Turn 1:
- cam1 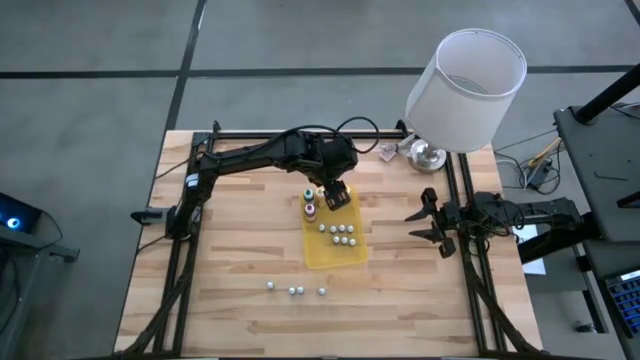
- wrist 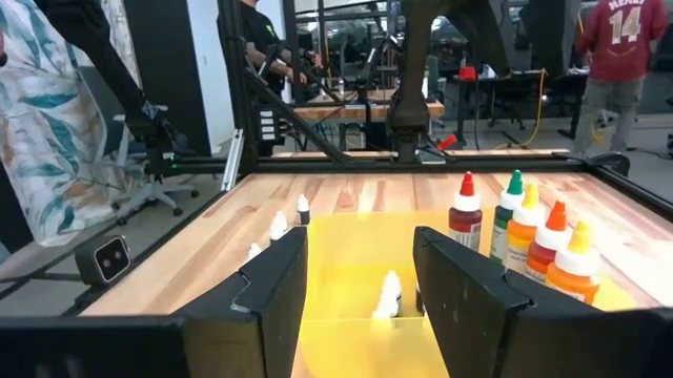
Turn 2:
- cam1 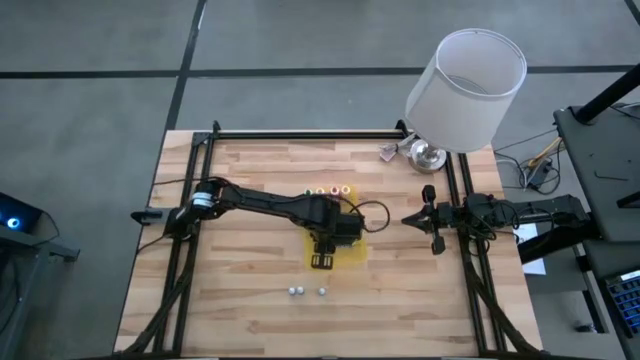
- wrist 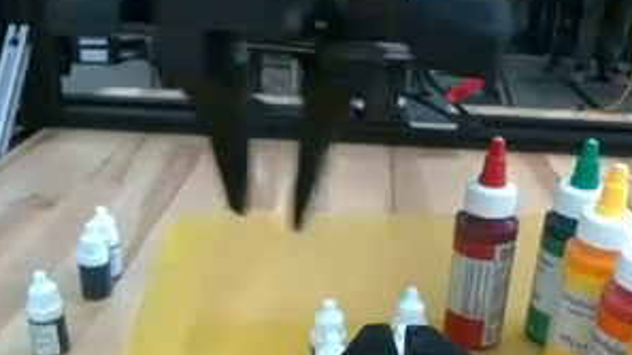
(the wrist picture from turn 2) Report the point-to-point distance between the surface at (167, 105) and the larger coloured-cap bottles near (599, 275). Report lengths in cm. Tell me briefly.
About 58 cm.
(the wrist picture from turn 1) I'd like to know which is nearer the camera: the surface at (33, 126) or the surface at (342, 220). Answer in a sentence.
It looks like the surface at (342, 220) is nearer.
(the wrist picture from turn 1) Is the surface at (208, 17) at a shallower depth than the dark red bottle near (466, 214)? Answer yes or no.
No.
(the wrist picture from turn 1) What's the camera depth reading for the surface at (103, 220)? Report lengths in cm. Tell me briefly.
Approximately 266 cm.
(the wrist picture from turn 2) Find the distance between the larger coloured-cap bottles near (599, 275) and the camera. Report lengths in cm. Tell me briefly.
About 33 cm.
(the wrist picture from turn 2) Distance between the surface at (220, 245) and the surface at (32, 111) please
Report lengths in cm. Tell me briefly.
Approximately 45 cm.
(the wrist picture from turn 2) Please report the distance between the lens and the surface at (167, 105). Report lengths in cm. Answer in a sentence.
I'd estimate 81 cm.
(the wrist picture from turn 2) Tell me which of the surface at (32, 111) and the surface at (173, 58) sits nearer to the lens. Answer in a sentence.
I'd say the surface at (173, 58).
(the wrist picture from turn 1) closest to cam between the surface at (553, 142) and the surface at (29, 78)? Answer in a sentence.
That's the surface at (29, 78).
